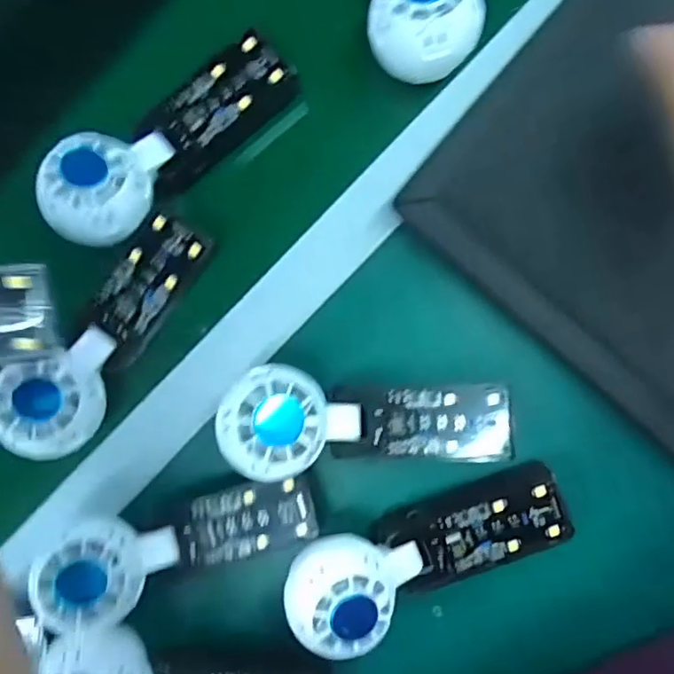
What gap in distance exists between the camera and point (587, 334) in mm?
346

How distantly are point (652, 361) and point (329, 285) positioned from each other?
197mm

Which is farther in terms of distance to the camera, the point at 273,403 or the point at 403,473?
the point at 403,473

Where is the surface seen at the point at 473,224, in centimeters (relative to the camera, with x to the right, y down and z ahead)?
(8.0, -6.6, 34.2)

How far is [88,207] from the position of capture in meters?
0.33

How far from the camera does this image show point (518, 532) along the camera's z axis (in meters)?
0.34

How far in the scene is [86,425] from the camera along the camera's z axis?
0.35m

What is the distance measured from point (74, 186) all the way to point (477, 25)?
0.808ft

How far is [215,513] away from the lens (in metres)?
0.35

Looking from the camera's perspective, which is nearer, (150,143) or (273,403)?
(273,403)

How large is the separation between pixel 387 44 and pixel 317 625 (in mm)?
326

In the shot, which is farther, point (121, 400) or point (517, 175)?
point (121, 400)

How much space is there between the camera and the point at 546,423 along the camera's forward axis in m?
0.39

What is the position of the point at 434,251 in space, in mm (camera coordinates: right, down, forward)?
(60, -53, 356)

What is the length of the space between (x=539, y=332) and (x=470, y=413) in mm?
69

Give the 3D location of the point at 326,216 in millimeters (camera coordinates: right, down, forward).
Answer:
(-6, -75, 361)

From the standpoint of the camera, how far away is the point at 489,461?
0.34 meters

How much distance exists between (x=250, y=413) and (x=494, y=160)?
20.0cm

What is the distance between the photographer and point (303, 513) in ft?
1.14

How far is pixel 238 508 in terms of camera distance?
350 mm

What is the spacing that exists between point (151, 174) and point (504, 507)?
0.29 meters
